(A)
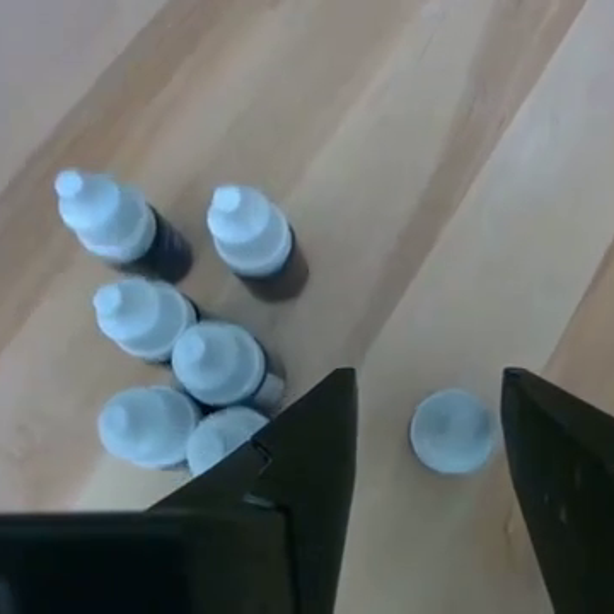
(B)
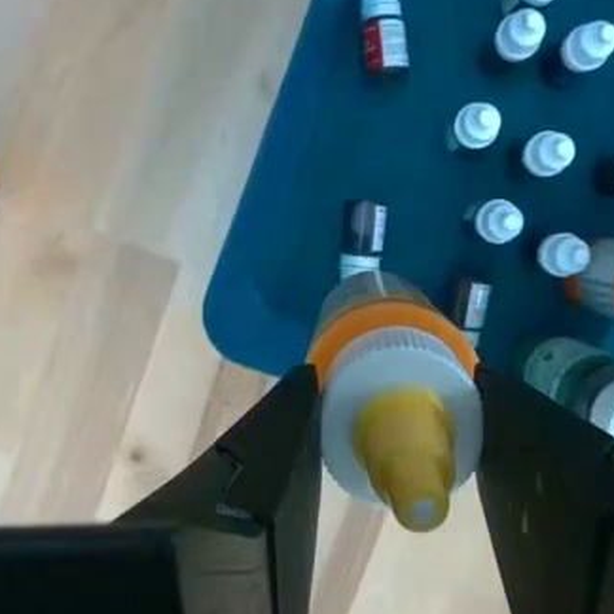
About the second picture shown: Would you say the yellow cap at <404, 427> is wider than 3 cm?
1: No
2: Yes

1

